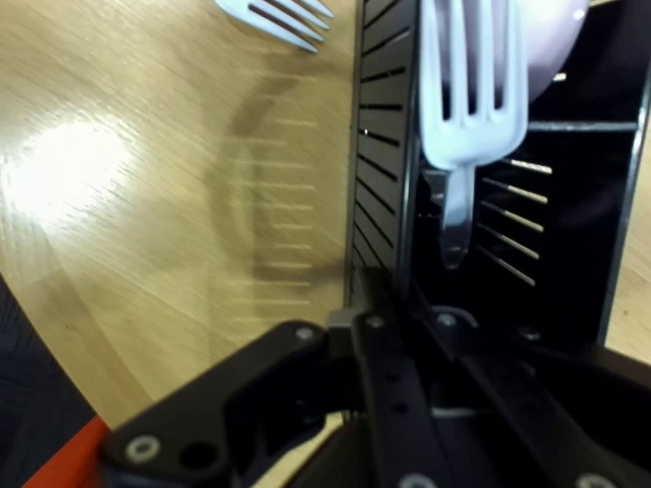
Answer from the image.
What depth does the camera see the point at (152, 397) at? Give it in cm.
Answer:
The depth is 26.2 cm.
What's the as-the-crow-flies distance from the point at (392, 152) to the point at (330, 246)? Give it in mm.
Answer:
Around 92 mm.
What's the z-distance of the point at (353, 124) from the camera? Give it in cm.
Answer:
I'd estimate 22.8 cm.
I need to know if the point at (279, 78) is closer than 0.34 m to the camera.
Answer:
yep
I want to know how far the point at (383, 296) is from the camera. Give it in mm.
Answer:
That's 145 mm.
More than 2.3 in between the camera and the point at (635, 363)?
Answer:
yep
